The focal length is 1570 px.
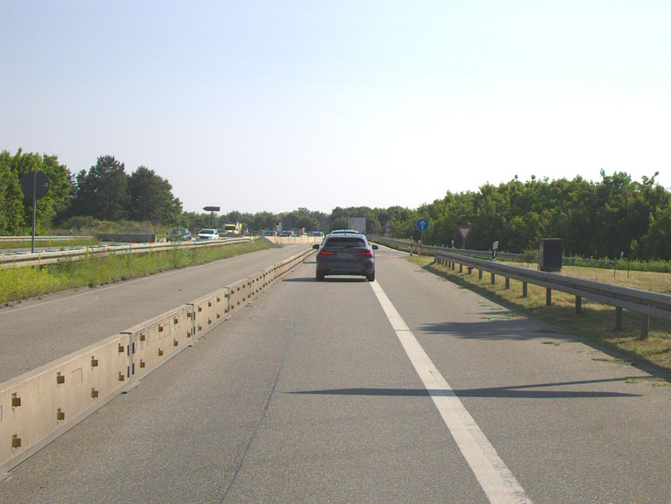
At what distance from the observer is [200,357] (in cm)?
1917

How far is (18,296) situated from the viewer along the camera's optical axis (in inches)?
1186

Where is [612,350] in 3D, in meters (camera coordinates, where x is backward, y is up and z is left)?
(-20.80, -1.30, -3.68)

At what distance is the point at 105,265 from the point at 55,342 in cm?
2244

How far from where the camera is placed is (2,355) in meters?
19.3

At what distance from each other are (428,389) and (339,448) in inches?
178

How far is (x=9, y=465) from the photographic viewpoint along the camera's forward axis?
30.7ft

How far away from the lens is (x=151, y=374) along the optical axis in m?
15.7

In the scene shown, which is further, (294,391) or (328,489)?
(294,391)

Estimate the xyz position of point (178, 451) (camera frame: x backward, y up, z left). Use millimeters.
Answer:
(-11135, -1396, 1110)

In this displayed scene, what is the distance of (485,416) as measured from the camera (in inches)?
529

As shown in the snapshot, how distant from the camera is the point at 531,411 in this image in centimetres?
1376

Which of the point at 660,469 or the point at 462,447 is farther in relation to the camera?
the point at 462,447

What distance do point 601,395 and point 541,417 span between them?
1997 mm

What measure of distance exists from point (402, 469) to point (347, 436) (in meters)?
1.71

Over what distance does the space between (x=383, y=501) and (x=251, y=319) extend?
17788 mm

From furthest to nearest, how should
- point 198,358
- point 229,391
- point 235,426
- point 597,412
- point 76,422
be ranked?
1. point 198,358
2. point 229,391
3. point 597,412
4. point 235,426
5. point 76,422

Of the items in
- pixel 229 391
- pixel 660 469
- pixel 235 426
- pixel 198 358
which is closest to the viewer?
pixel 660 469

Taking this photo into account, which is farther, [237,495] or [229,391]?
[229,391]

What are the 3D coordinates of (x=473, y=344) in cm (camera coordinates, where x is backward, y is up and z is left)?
(-2165, -127, -190)

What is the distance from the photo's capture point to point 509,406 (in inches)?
561

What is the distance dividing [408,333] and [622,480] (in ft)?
47.3

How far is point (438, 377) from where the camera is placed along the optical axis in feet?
55.4
